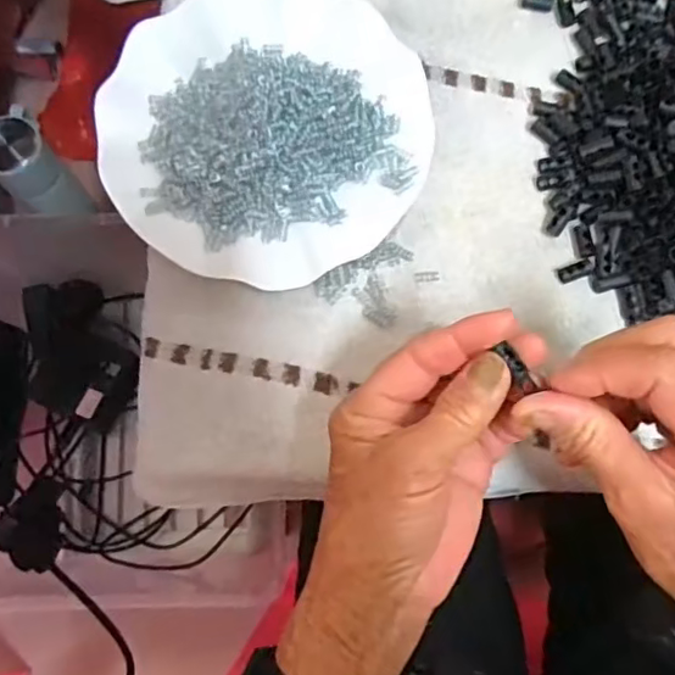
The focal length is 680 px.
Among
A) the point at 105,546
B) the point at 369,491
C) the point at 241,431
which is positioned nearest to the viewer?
the point at 369,491

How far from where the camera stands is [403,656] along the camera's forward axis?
294mm

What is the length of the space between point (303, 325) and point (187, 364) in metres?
0.067

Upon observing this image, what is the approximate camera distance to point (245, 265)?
0.366 meters

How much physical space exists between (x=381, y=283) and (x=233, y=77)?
148 millimetres

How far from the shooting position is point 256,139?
38.1 cm

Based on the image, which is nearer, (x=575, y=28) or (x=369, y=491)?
(x=369, y=491)

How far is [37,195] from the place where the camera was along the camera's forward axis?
726 millimetres

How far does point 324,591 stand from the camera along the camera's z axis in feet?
0.914

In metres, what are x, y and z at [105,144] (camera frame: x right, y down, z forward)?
(-0.129, -0.107, 0.376)

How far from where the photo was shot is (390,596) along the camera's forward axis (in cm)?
27.3

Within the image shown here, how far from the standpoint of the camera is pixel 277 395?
36.9cm

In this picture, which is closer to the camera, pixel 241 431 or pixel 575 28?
pixel 241 431

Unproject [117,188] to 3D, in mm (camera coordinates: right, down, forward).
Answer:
(-121, -82, 372)

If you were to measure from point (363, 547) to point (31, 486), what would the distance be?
448mm

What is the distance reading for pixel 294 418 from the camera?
1.203 feet

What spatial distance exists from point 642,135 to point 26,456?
560 mm

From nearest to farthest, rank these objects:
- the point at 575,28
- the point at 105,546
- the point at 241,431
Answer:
the point at 241,431 → the point at 575,28 → the point at 105,546

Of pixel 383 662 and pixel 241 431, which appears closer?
pixel 383 662

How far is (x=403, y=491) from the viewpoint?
0.270m

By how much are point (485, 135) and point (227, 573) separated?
1.490 ft

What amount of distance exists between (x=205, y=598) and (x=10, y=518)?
0.185m

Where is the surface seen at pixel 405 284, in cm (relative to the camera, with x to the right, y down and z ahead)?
(3.8, -3.0, 38.1)
